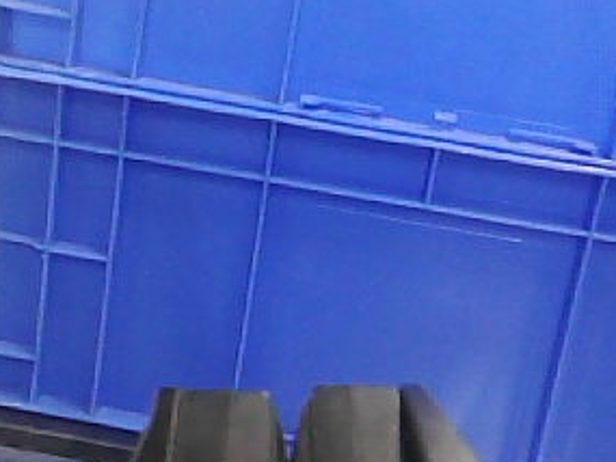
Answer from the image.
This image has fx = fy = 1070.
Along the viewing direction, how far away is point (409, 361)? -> I'd estimate 0.495 m.
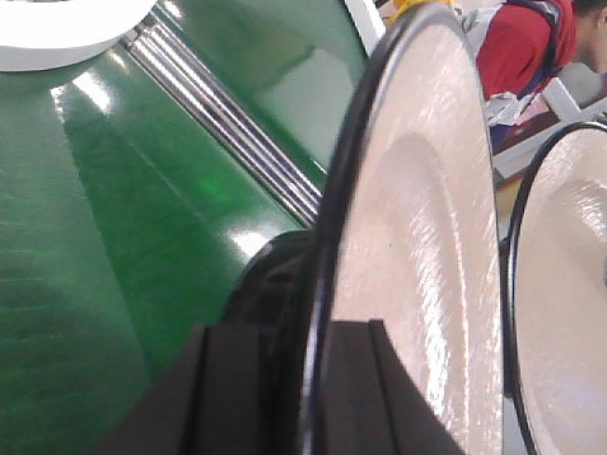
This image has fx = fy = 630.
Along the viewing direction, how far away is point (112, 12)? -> I'd estimate 0.526 m.
